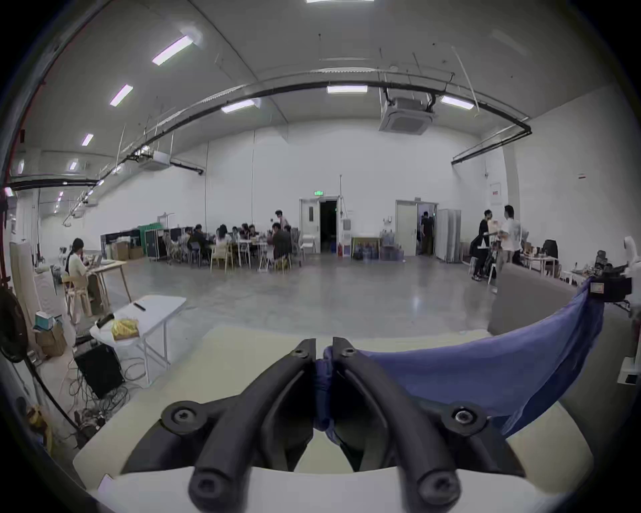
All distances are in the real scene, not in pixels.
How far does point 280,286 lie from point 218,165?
6.644 m

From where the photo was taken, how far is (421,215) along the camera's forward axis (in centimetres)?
665.0

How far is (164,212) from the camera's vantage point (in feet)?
24.658

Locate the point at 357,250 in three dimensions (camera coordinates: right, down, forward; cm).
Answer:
(123.3, -22.3, 633.2)

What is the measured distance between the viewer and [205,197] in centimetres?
713.6

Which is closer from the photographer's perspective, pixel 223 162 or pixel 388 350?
pixel 388 350

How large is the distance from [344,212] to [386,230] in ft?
5.431

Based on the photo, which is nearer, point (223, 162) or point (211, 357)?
point (211, 357)

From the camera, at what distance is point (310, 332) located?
2042 millimetres

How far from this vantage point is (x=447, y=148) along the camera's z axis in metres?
5.612

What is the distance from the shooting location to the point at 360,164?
6259 mm

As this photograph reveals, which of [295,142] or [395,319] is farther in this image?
[295,142]

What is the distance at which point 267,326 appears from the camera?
2115mm

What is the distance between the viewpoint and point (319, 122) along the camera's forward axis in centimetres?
609.2

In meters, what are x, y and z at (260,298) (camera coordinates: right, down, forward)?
(-1.002, 0.680, 3.018)

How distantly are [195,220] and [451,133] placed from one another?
1164.9 centimetres

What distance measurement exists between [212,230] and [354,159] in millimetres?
6448

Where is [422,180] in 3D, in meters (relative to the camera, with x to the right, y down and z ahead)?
(3.790, -2.841, 6.059)

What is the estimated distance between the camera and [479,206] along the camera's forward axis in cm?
581.1

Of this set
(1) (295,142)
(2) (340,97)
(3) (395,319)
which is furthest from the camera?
(1) (295,142)

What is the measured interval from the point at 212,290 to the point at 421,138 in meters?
8.290

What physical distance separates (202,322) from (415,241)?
22.835ft

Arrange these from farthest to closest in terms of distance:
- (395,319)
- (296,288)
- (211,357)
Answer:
(296,288) > (395,319) > (211,357)
